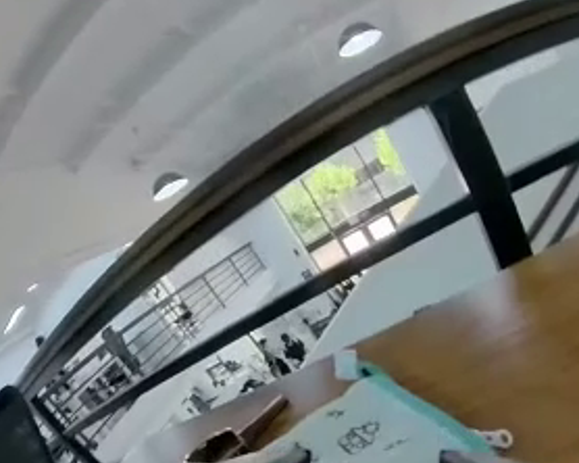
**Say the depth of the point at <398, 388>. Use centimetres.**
21.1 centimetres.

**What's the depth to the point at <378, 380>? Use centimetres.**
23.4 centimetres.

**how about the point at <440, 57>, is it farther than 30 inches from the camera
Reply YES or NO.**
NO.

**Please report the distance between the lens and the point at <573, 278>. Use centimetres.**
20.4 centimetres.

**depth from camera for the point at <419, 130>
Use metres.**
6.007 metres.

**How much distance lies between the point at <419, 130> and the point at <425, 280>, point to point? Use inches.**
197.6 inches.

